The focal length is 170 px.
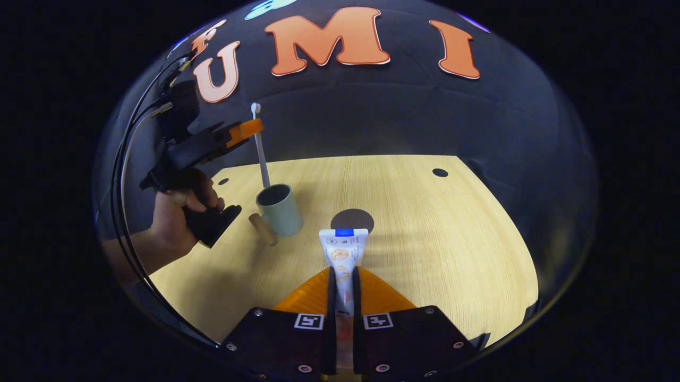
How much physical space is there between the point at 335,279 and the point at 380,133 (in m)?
0.52

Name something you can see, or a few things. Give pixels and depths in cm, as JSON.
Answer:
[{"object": "cup", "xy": [279, 210], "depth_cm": 29.2}]

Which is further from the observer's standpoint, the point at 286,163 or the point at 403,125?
the point at 286,163

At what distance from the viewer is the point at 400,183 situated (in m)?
0.44

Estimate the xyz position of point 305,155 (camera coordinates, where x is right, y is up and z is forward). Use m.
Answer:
(-0.133, 0.176, 0.613)

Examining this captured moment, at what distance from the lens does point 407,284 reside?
22.7cm

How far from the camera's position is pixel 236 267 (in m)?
0.27

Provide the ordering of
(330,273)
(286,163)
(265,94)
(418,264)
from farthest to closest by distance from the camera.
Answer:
(286,163)
(265,94)
(418,264)
(330,273)

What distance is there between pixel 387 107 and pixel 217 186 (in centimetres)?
69.7

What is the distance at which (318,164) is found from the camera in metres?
0.57

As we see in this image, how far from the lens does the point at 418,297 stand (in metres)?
0.20

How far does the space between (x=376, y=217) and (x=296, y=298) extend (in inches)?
11.34

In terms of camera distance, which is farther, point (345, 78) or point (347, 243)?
point (345, 78)

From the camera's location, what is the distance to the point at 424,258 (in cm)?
25.9

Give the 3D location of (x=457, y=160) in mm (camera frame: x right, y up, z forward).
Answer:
(435, 154, 521)

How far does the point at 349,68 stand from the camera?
0.36 m

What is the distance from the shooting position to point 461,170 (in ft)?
1.53

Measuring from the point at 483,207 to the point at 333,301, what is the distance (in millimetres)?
442
